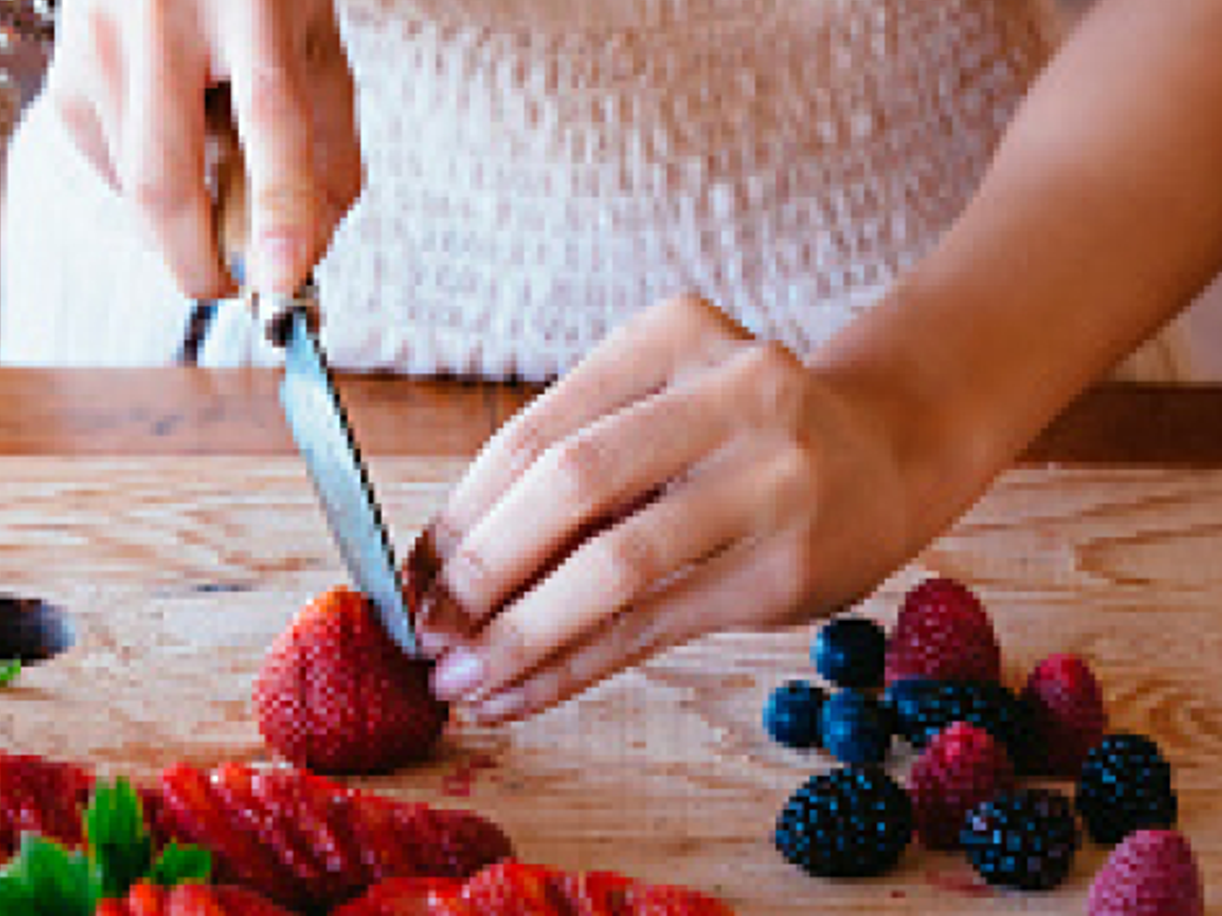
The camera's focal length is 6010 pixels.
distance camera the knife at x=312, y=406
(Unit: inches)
62.1 in
